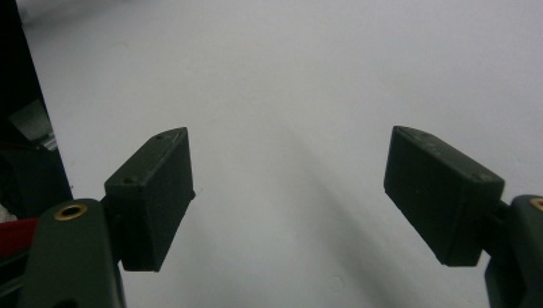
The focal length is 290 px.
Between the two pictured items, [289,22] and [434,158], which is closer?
[434,158]

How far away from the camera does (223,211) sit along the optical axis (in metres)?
0.161

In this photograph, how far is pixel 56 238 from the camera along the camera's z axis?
0.197 ft

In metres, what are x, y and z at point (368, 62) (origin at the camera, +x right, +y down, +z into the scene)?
(0.063, -0.060, 0.191)

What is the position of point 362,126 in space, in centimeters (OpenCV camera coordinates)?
(5.2, -1.6, 16.9)

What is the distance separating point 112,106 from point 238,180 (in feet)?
0.426

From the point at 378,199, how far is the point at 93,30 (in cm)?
31.0

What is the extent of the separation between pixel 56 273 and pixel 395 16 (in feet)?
0.762

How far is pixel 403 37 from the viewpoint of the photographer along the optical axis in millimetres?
196

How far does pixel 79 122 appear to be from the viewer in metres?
0.225

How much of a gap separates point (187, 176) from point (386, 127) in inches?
4.59

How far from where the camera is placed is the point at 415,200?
90 millimetres

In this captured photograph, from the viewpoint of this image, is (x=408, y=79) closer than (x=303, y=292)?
No

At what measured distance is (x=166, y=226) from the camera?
0.082 m

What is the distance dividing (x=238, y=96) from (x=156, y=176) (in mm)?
134

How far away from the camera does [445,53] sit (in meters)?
0.182

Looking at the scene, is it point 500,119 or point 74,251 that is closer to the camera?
point 74,251

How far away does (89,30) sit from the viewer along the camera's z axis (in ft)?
0.957

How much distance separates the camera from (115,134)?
0.209 m

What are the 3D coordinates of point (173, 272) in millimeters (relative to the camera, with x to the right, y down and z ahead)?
(-50, 60, 149)

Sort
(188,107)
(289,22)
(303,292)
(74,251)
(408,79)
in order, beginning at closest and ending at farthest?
(74,251) → (303,292) → (408,79) → (188,107) → (289,22)

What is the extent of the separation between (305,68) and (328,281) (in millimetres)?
135

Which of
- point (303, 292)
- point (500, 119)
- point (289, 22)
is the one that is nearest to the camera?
point (303, 292)
